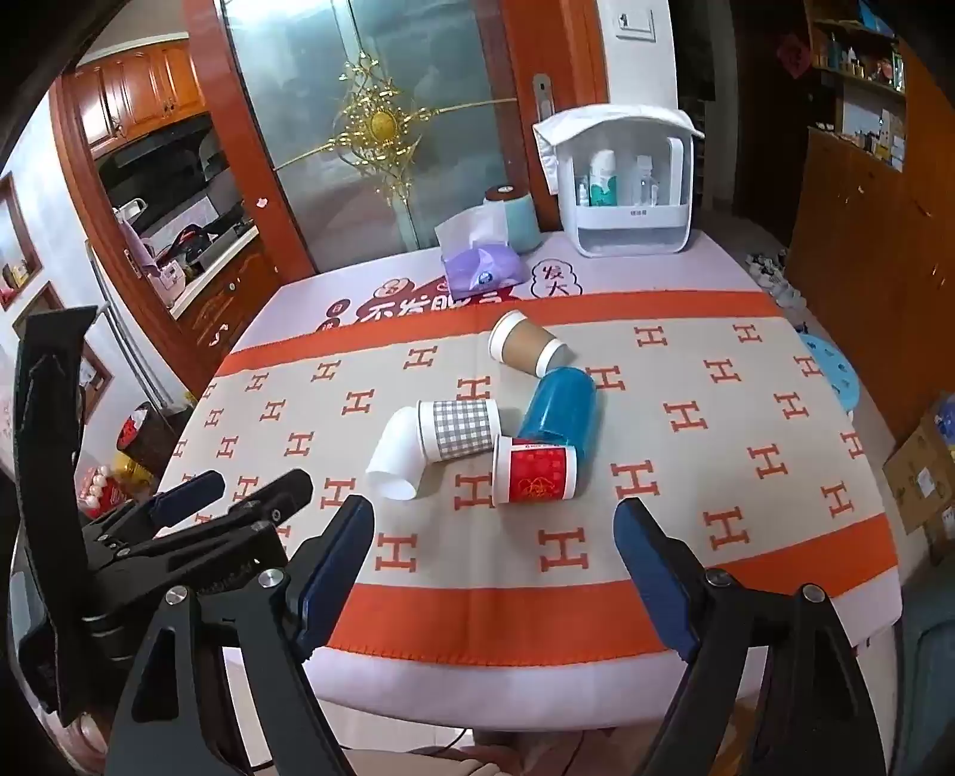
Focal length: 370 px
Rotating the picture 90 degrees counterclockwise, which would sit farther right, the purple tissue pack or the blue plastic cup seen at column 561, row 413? the blue plastic cup
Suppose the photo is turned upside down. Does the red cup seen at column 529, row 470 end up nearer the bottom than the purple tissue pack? no
